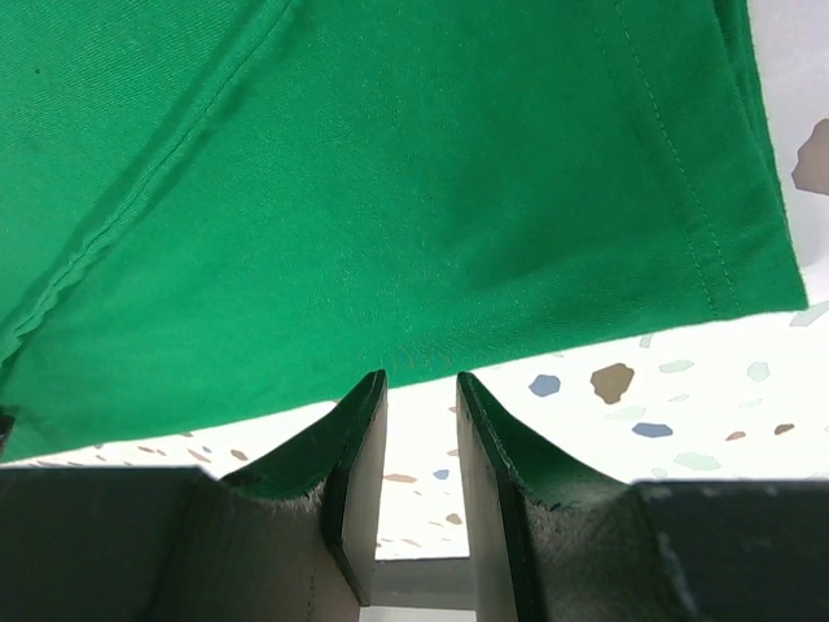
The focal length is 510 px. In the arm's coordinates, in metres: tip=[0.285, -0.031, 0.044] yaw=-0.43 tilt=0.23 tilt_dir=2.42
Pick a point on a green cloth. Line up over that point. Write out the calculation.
Green cloth: at (268, 201)
Going straight down, the gripper lands at: (443, 295)
Offset right in the image ≈ -0.057 m
Offset up in the image ≈ 0.030 m
Image right, in the arm's axes = (cos(yaw), sin(yaw)) = (cos(-0.43), sin(-0.43)) = (0.909, -0.417)
Image up, in the arm's axes = (-sin(yaw), cos(yaw)) = (0.417, 0.909)
Move = offset right × image right + offset up × image up = -0.057 × (0.909, -0.417) + 0.030 × (0.417, 0.909) = (-0.039, 0.051) m
Target = tip + move = (0.285, -0.031) + (-0.039, 0.051) = (0.246, 0.020) m
Length of the move = √((-0.039)² + 0.051²) = 0.064 m
Lined up to begin with (within 0.02 m)? 0.064 ≥ 0.02, so no
